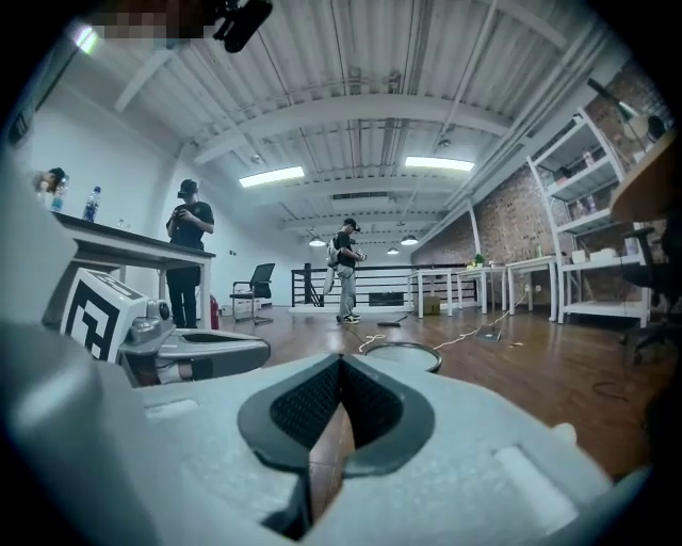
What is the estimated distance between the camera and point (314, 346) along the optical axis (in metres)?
1.336

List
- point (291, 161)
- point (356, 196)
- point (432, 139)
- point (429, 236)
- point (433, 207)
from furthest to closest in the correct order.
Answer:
point (429, 236)
point (433, 207)
point (356, 196)
point (291, 161)
point (432, 139)

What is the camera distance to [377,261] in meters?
6.497

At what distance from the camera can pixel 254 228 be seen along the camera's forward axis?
3867mm

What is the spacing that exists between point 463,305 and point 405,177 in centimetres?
314.5

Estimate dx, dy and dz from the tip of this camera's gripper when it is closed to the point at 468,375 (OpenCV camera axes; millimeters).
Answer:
(696, 512, 541)

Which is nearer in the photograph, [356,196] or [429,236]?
[356,196]

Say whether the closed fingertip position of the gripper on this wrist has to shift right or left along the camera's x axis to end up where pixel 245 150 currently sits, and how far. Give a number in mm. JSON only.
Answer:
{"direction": "left", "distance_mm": 1694}

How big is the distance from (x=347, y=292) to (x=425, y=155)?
9.941 feet

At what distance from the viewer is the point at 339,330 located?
6.199 ft

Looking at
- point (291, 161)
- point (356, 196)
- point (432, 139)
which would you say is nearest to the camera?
point (432, 139)

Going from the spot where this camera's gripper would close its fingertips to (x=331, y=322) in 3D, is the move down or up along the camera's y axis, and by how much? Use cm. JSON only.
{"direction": "down", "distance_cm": 69.6}

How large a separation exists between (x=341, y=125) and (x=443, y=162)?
171.0 cm

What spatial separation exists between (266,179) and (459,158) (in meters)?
3.724

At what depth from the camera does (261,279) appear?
2.400 m

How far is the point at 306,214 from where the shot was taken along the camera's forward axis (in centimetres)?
491.9

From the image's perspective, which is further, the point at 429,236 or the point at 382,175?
the point at 429,236

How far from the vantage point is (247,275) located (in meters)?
3.618

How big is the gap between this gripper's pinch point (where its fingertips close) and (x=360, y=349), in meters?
1.282

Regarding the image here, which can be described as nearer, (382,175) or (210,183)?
(210,183)

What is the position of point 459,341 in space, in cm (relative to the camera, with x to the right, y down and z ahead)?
(103.2, 60.8, 115.6)

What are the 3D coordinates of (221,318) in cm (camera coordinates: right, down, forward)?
(-205.5, 77.2, 227.1)

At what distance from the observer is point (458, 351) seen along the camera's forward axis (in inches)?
38.57

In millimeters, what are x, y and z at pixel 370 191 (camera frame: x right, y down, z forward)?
(633, -1853, 3376)

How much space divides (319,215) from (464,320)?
15.738 feet

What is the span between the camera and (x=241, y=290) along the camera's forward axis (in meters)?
3.138

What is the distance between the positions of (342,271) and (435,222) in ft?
14.577
